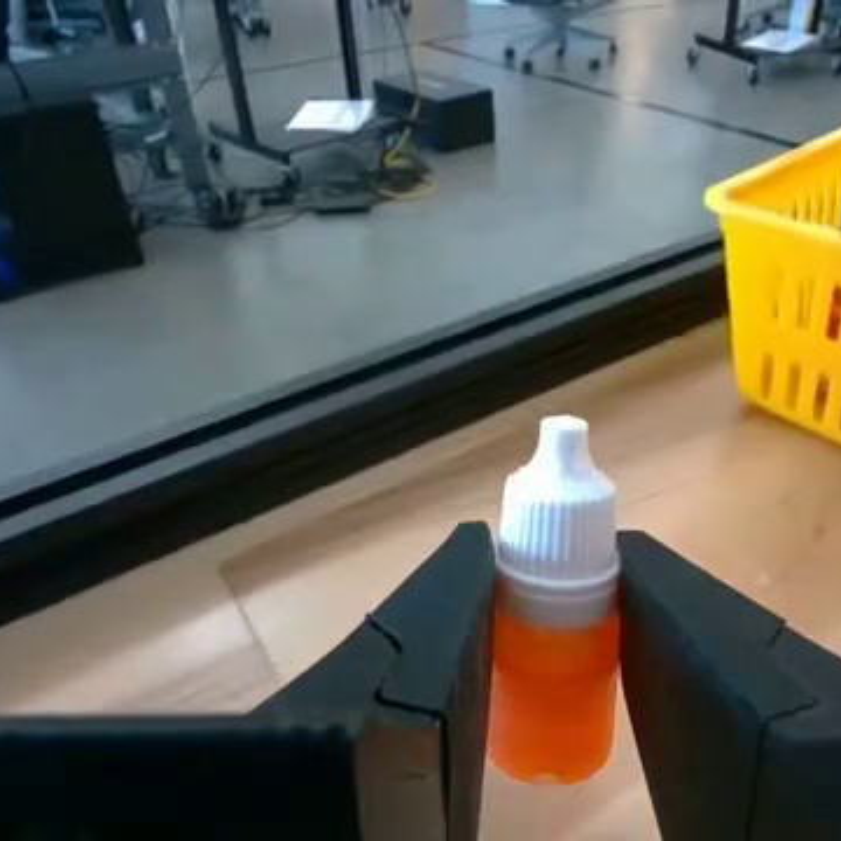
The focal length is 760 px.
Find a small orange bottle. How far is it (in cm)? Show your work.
Pixel: (552, 723)
Endpoints: (549, 780), (566, 416)
Size in pixels = sqrt((566 - 549)**2 + (780 - 416)**2) = 364 px
True size ~ 4.9 cm
Distance from the camera = focal length * true size / size in pixels = 760 * 4.9 / 364 = 10.2 cm
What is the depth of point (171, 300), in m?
2.15
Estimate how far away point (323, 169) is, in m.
2.93
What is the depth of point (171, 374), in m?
1.84
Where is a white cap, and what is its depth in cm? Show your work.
Pixel: (557, 526)
Endpoints: (558, 416), (558, 627)
Size in pixels = 627 - 416 = 211 px
True size ~ 2.6 cm
Distance from the camera = focal length * true size / size in pixels = 760 * 2.6 / 211 = 9.4 cm
